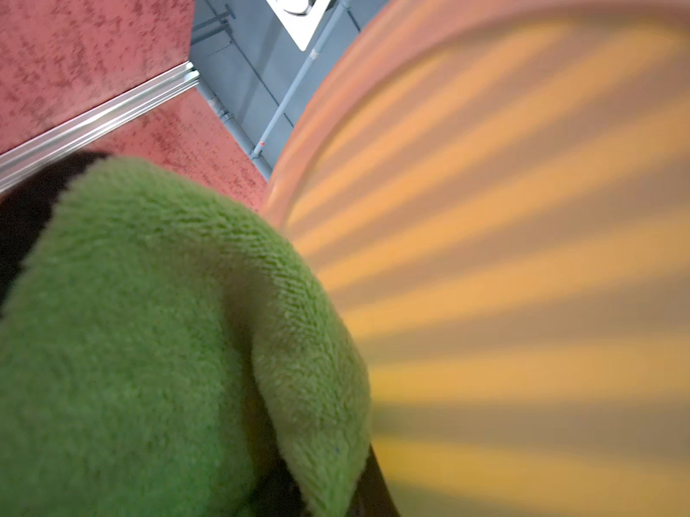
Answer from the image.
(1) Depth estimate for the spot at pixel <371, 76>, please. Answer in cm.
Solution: 11.9 cm
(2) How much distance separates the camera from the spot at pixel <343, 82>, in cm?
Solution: 13.6 cm
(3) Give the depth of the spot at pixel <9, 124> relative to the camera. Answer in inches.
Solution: 16.7 in
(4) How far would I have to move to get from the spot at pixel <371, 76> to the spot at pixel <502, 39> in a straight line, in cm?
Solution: 5.1 cm
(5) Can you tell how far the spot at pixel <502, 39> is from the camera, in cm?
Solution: 8.2 cm
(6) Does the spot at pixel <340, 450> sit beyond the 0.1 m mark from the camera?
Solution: No
